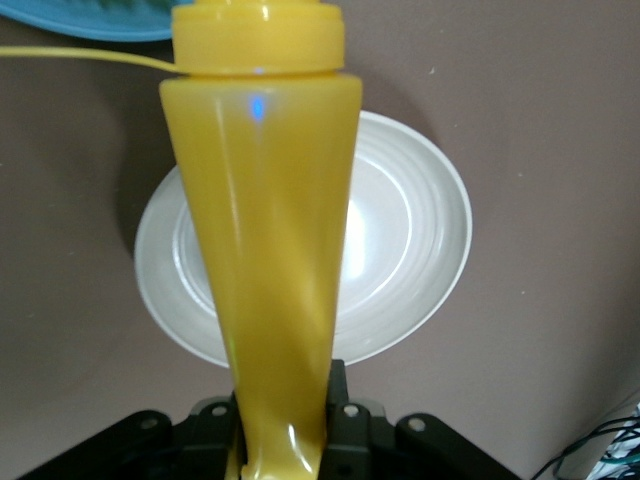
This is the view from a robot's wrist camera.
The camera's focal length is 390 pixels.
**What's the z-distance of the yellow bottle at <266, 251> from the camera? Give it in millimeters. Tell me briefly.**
The distance between the lens and the yellow bottle at <266, 251> is 76 millimeters.

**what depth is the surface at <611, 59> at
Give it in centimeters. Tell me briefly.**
The range from the camera to the surface at <611, 59> is 22 centimeters.

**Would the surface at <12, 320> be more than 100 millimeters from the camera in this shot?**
yep

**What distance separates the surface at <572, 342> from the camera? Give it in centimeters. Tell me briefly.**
The depth of the surface at <572, 342> is 40 centimeters.

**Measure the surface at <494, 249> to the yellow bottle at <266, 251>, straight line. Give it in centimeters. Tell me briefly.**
As the crow flies, the surface at <494, 249> to the yellow bottle at <266, 251> is 26 centimeters.

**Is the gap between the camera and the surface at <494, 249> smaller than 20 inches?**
yep

